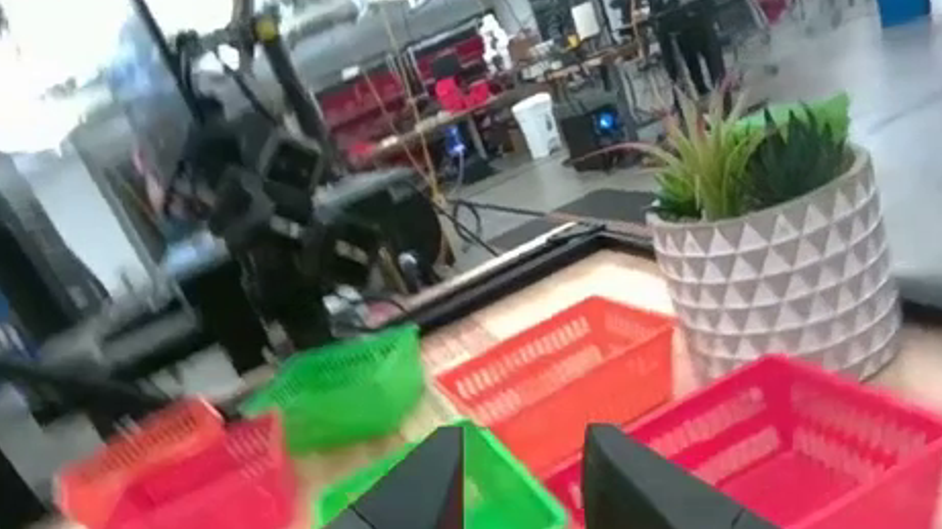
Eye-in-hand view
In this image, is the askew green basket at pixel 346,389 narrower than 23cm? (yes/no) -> Yes
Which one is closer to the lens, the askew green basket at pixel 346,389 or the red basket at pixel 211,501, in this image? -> The red basket
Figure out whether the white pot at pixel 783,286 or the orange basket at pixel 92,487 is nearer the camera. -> The white pot
